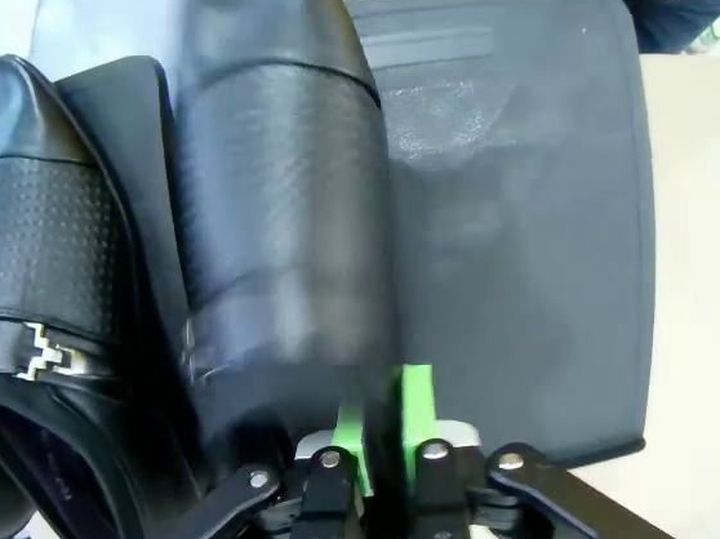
Out of the spot at column 532, row 378 and the spot at column 684, row 192, which one is the farther away? The spot at column 684, row 192.
Out of the spot at column 287, row 225 and the spot at column 516, row 121, which one is the farther away? The spot at column 516, row 121.
Out of the spot at column 284, row 133 and the spot at column 702, row 304, which one is the farther away? The spot at column 702, row 304.
